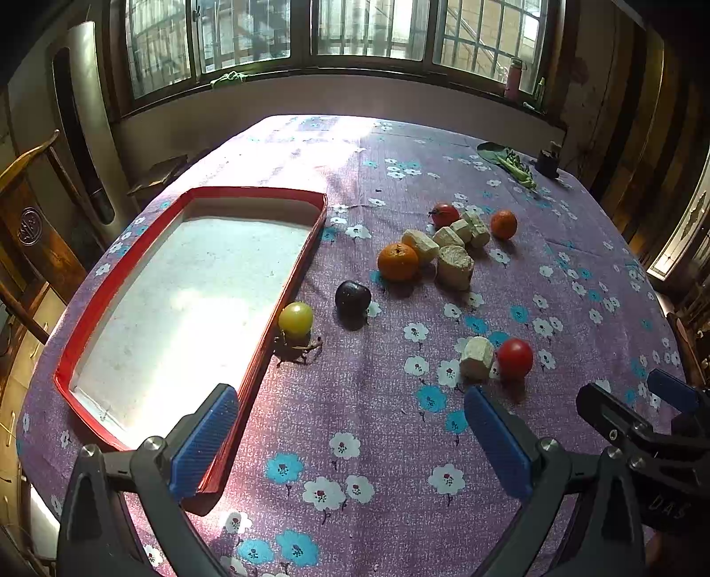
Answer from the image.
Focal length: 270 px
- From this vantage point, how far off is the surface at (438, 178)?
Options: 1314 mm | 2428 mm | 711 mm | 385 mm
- 385 mm
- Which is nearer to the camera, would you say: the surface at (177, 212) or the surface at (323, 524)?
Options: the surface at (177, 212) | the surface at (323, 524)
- the surface at (323, 524)
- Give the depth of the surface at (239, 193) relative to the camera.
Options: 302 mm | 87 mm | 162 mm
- 302 mm
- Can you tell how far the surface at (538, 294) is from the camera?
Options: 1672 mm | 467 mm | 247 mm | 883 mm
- 247 mm
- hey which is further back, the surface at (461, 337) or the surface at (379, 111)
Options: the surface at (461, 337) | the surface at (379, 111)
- the surface at (379, 111)
